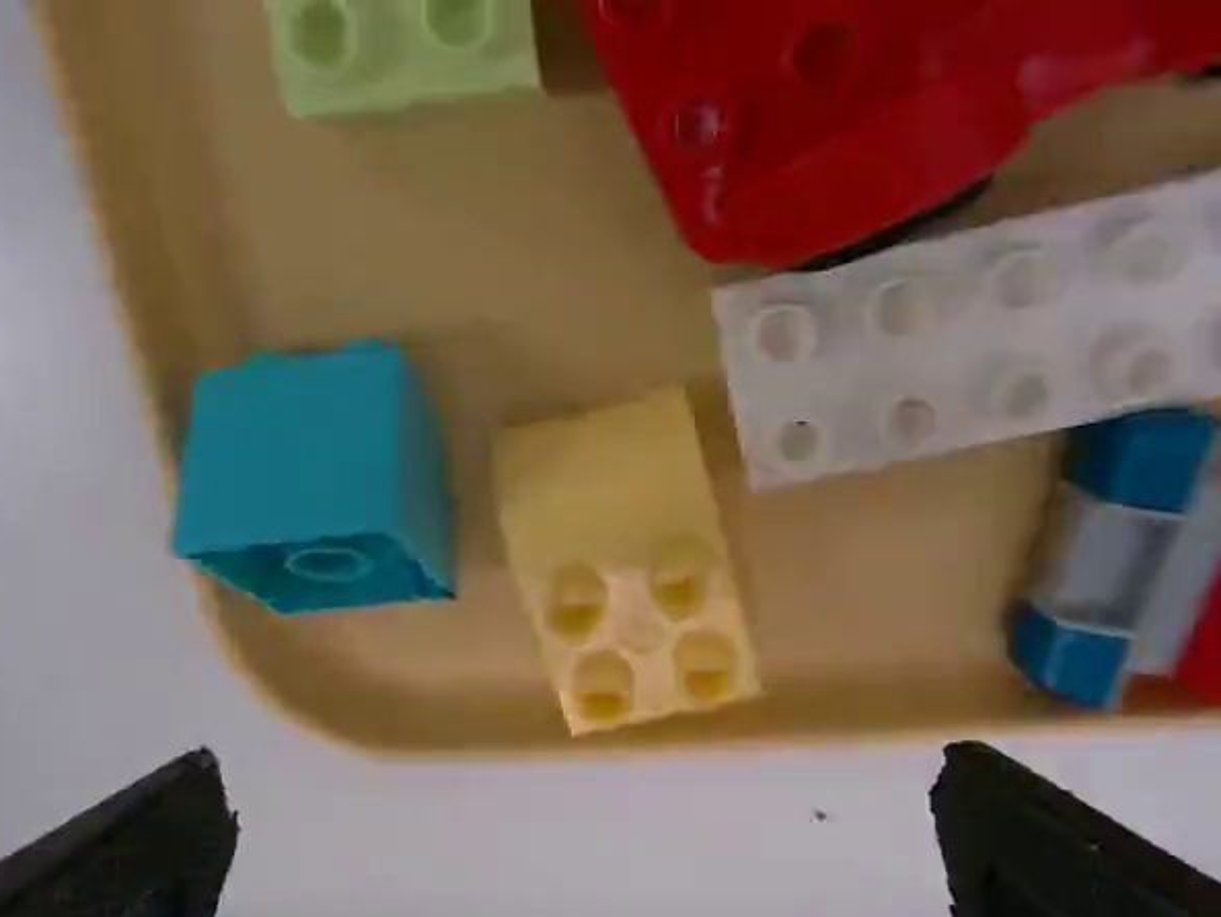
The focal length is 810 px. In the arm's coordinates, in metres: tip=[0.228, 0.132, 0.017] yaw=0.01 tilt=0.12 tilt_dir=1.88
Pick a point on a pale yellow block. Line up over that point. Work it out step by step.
Pale yellow block: pixel (636, 558)
Where the gripper would land: (591, 648)
Gap right in the image ≈ 0.007 m
Gap up in the image ≈ 0.017 m
Image right, in the arm's axes = (cos(yaw), sin(yaw)) = (cos(0.01), sin(0.01)) = (1.000, 0.010)
Image up, in the arm's axes = (-sin(yaw), cos(yaw)) = (-0.010, 1.000)
Move = gap right × image right + gap up × image up = 0.007 × (1.000, 0.010) + 0.017 × (-0.010, 1.000) = (0.007, 0.017) m
Goal = tip + move = (0.228, 0.132) + (0.007, 0.017) = (0.235, 0.149) m
Length of the move = √(0.007² + 0.017²) = 0.018 m
Lined up already (within 0.02 m)? 0.018 < 0.02, so yes
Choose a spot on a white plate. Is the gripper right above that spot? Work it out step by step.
White plate: pixel (965, 332)
Where the gripper would land: (591, 648)
Gap right in the image ≈ 0.050 m
Gap up in the image ≈ 0.049 m
Image right, in the arm's axes = (cos(yaw), sin(yaw)) = (cos(0.01), sin(0.01)) = (1.000, 0.010)
Image up, in the arm's axes = (-sin(yaw), cos(yaw)) = (-0.010, 1.000)
Move = gap right × image right + gap up × image up = 0.050 × (1.000, 0.010) + 0.049 × (-0.010, 1.000) = (0.050, 0.050) m
Goal = tip + move = (0.228, 0.132) + (0.050, 0.050) = (0.278, 0.182) m
Length of the move = √(0.050² + 0.050²) = 0.071 m
Lined up (within 0.02 m)? 0.071 ≥ 0.02, so no
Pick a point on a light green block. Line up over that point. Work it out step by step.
Light green block: pixel (401, 42)
Where the gripper would land: (591, 648)
Gap right in the image ≈ -0.022 m
Gap up in the image ≈ 0.084 m
Image right, in the arm's axes = (cos(yaw), sin(yaw)) = (cos(0.01), sin(0.01)) = (1.000, 0.010)
Image up, in the arm's axes = (-sin(yaw), cos(yaw)) = (-0.010, 1.000)
Move = gap right × image right + gap up × image up = -0.022 × (1.000, 0.010) + 0.084 × (-0.010, 1.000) = (-0.023, 0.084) m
Goal = tip + move = (0.228, 0.132) + (-0.023, 0.084) = (0.205, 0.216) m
Length of the move = √((-0.023)² + 0.084²) = 0.087 m
Lined up already (within 0.02 m)? 0.087 ≥ 0.02, so no
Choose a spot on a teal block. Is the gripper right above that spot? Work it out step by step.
Teal block: pixel (307, 459)
Where the gripper would land: (591, 648)
Gap right in the image ≈ -0.041 m
Gap up in the image ≈ 0.032 m
Image right, in the arm's axes = (cos(yaw), sin(yaw)) = (cos(0.01), sin(0.01)) = (1.000, 0.010)
Image up, in the arm's axes = (-sin(yaw), cos(yaw)) = (-0.010, 1.000)
Move = gap right × image right + gap up × image up = -0.041 × (1.000, 0.010) + 0.032 × (-0.010, 1.000) = (-0.041, 0.032) m
Goal = tip + move = (0.228, 0.132) + (-0.041, 0.032) = (0.187, 0.164) m
Length of the move = √((-0.041)² + 0.032²) = 0.052 m
Lined up (within 0.02 m)? 0.052 ≥ 0.02, so no
